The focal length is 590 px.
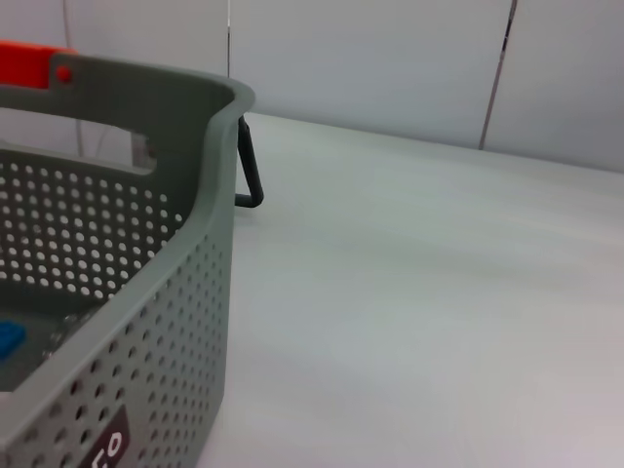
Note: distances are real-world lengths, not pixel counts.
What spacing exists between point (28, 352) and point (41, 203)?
0.098 meters

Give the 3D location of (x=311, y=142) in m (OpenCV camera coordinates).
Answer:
(0.008, -0.130, 0.807)

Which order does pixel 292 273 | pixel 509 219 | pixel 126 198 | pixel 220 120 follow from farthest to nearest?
pixel 509 219 > pixel 292 273 > pixel 126 198 > pixel 220 120

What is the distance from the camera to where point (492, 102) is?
819mm

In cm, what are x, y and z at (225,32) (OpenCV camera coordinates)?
(-11.5, -29.8, 86.5)

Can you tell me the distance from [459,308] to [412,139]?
0.419m

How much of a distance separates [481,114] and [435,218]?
10.76 inches

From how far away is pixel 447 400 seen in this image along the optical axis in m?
0.390

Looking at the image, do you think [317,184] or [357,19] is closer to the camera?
[317,184]

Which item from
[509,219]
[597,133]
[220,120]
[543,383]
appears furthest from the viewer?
[597,133]

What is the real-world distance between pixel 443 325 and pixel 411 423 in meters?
0.112

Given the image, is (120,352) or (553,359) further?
(553,359)

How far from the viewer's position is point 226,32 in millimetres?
865

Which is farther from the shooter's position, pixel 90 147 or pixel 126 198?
pixel 90 147

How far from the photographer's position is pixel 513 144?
837mm

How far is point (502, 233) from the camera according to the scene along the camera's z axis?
0.612m

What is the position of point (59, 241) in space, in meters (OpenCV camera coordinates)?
(-0.157, 0.002, 0.383)

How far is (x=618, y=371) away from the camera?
1.417 feet

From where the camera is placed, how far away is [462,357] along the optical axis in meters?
0.431

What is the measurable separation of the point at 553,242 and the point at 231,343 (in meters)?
0.360

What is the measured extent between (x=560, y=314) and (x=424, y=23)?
46.7cm

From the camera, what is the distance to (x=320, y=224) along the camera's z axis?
0.595 metres

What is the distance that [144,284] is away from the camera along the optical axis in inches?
7.95
